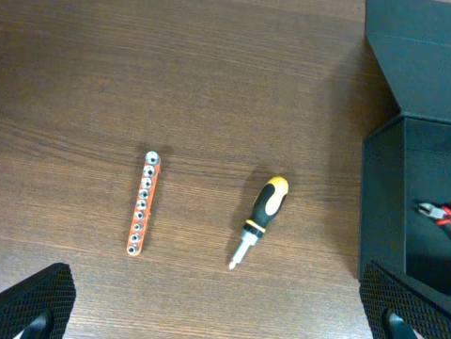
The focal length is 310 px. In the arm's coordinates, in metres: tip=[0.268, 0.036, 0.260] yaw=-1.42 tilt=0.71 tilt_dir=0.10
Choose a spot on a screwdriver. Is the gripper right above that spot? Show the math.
Screwdriver: pixel (258, 221)
Going straight down, the gripper lands at: (207, 257)
Offset right in the picture ≈ 0.057 m
Offset up in the picture ≈ 0.040 m
Picture right, in the arm's axes = (cos(yaw), sin(yaw)) = (cos(-1.42), sin(-1.42)) = (0.150, -0.989)
Picture up, in the arm's axes = (-sin(yaw), cos(yaw)) = (0.989, 0.150)
Move = offset right × picture right + offset up × picture up = 0.057 × (0.150, -0.989) + 0.040 × (0.989, 0.150) = (0.048, -0.050) m
New position = tip + move = (0.268, 0.036) + (0.048, -0.050) = (0.316, -0.014) m
Distance to move = √(0.048² + (-0.050)²) = 0.069 m
Lined up (within 0.02 m)? 0.069 ≥ 0.02, so no
